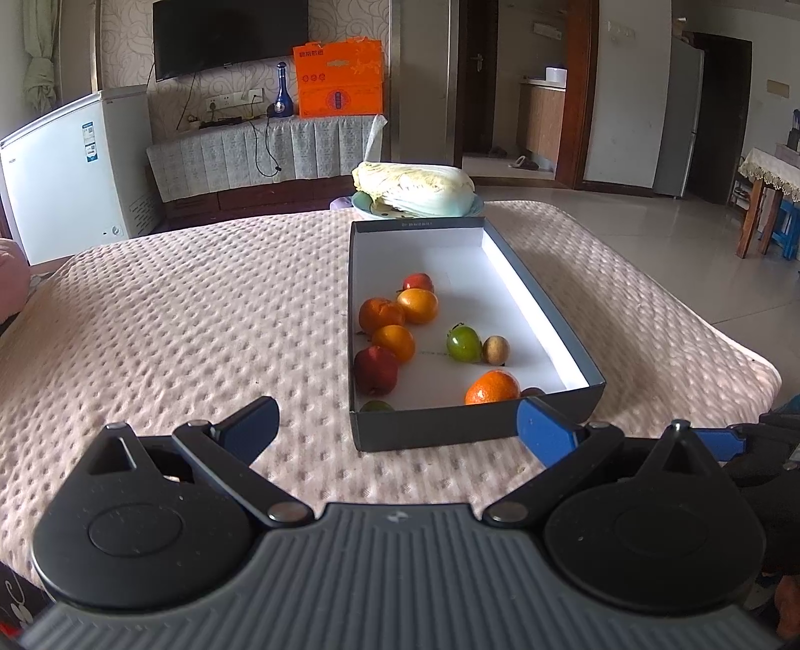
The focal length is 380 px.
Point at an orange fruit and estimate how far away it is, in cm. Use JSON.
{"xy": [393, 337], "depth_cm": 29.1}
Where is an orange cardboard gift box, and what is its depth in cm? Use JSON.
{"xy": [340, 77], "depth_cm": 147.2}
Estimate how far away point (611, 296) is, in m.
0.397
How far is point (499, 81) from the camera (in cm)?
299.6
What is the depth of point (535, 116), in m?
2.940
